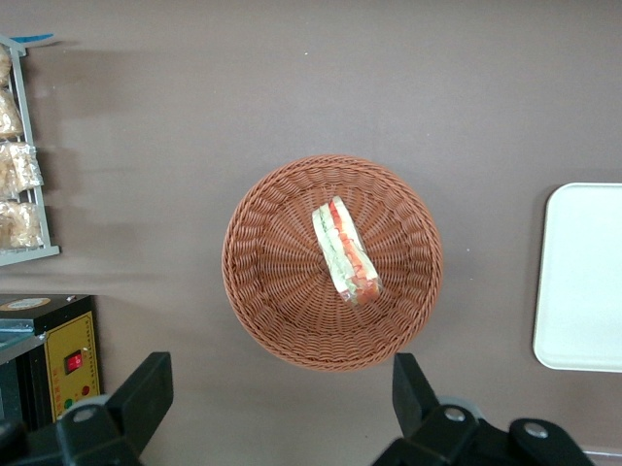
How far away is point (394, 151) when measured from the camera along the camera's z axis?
52.9 cm

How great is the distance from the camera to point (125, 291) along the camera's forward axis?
593mm

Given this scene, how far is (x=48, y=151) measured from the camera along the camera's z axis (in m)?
0.57

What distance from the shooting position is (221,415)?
605 mm

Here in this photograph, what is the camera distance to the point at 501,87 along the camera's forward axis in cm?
50.6

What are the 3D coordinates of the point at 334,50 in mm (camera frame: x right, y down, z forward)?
(29, -259, 519)

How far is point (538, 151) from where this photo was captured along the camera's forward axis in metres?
0.51

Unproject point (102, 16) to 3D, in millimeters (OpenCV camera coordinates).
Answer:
(-306, -322, 542)

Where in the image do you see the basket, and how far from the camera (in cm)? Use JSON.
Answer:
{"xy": [262, 282], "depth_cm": 55.6}

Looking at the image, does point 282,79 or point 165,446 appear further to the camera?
point 165,446

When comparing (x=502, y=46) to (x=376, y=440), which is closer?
(x=502, y=46)

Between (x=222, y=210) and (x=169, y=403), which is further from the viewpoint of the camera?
(x=222, y=210)

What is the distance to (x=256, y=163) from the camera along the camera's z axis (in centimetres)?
54.9

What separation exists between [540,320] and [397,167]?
302 millimetres

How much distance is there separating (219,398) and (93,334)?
22.5cm

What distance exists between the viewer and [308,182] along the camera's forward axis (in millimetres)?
516

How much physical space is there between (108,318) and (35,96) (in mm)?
357

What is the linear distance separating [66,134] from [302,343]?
47.5cm
